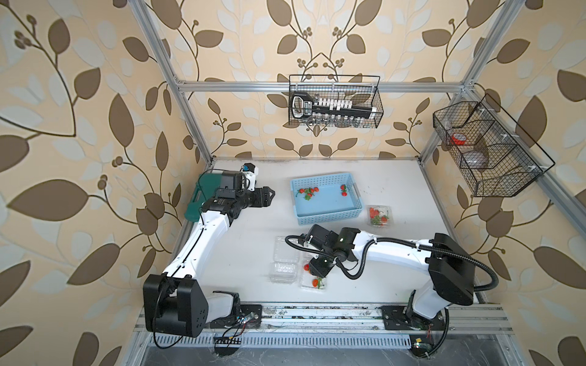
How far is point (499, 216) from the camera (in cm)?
80.2
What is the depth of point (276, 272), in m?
0.861
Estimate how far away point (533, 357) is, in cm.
67.0
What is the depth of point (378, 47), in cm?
84.0
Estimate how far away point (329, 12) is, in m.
0.759
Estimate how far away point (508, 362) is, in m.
0.683
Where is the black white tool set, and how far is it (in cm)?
(319, 112), 88.0 cm
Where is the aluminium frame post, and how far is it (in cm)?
(139, 7), 73.0 cm
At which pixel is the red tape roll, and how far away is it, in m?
(459, 139), 0.828 m
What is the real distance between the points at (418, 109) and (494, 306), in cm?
82.6
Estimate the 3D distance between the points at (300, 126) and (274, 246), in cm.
58.9
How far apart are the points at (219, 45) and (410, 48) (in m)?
0.712
